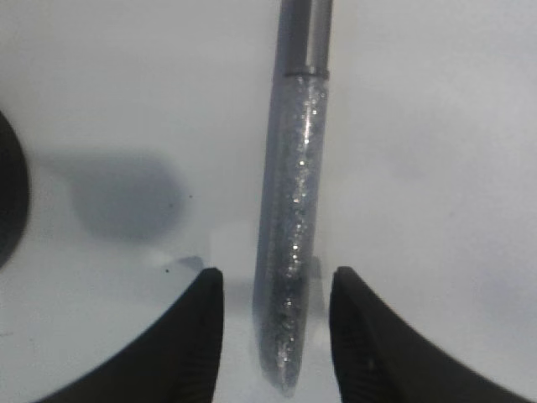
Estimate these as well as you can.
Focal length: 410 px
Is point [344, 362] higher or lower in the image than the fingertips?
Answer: lower
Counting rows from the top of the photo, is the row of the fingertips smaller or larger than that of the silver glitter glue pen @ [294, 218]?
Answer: larger
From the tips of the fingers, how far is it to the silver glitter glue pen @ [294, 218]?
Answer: 1.0 inches
